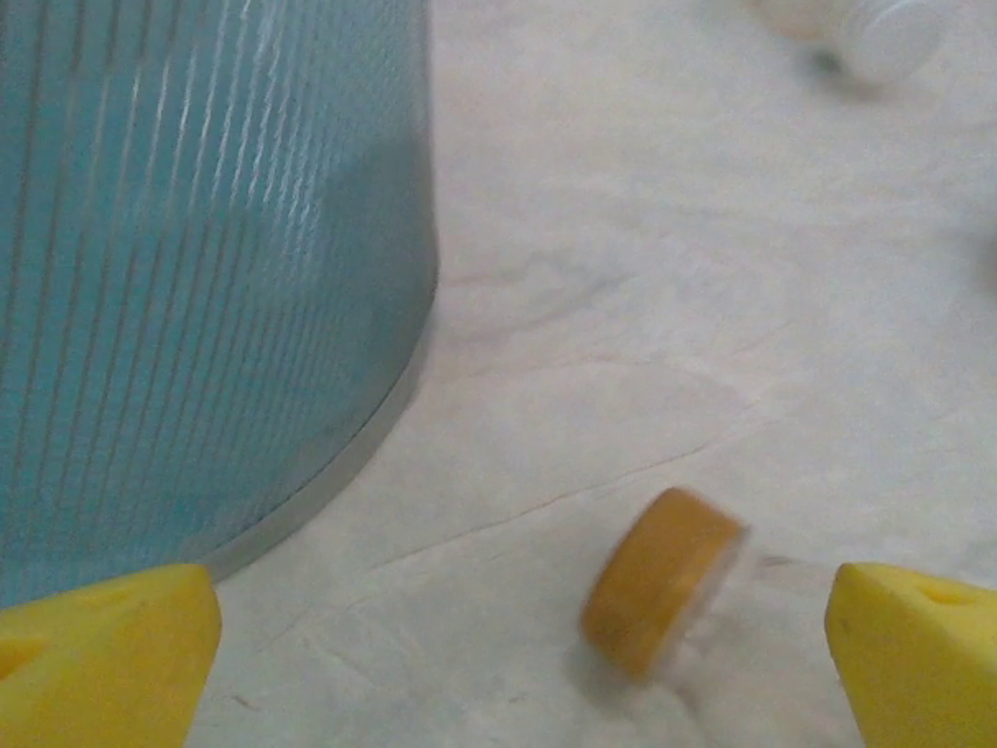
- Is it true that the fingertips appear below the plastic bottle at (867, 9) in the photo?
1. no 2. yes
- 2
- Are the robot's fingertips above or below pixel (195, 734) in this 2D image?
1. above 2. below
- 1
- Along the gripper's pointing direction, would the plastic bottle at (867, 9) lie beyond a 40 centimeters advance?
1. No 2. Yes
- 1
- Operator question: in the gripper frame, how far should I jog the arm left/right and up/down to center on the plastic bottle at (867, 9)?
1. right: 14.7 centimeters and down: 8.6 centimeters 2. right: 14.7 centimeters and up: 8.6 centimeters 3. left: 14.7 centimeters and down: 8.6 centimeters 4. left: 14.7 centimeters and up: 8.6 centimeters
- 2
